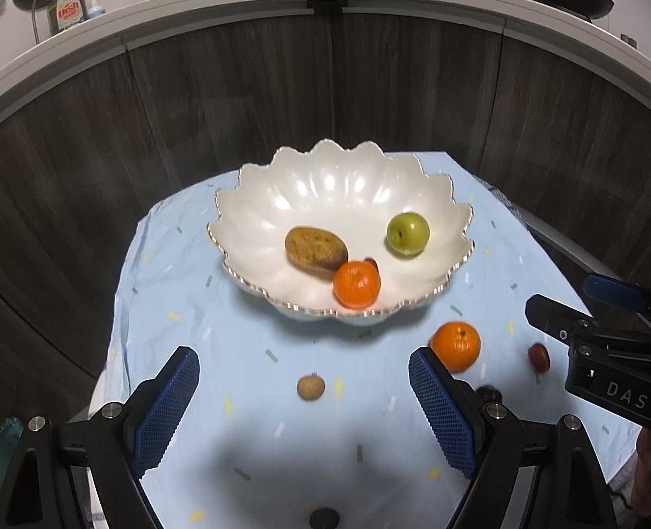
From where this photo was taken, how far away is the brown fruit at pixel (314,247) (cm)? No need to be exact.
29 centimeters
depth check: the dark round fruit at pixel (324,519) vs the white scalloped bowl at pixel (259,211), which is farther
the white scalloped bowl
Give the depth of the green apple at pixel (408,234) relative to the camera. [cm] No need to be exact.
31 centimeters
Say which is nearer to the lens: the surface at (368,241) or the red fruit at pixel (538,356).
the red fruit at pixel (538,356)
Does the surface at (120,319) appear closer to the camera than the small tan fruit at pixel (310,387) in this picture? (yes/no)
no
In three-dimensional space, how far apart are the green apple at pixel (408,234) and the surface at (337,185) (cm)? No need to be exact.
14 centimeters
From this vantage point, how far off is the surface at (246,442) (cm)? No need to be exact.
20 centimeters
